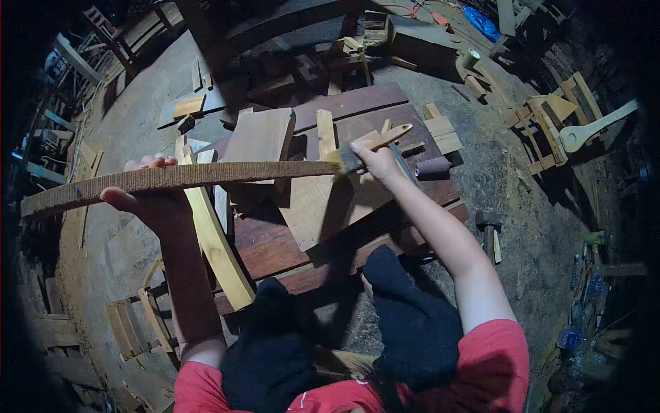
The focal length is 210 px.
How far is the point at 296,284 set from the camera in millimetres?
510

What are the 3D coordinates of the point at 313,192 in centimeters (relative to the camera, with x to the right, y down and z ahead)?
(-4.1, -4.3, 48.6)

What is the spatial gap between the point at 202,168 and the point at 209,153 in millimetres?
457

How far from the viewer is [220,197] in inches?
20.39

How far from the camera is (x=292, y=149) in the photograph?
0.556m

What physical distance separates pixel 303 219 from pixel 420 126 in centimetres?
46.4

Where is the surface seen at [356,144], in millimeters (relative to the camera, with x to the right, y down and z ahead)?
(49, -126, 384)

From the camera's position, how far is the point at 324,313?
590 mm

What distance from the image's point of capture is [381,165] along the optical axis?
0.364 m

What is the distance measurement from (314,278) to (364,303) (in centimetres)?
19.9

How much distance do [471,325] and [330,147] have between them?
494 mm

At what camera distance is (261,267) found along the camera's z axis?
0.516 meters

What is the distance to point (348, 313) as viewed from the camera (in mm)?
594

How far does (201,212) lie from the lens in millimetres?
461

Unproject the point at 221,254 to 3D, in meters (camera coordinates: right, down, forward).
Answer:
(-0.262, 0.103, 0.449)

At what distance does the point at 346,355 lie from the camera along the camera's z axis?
50.7 cm
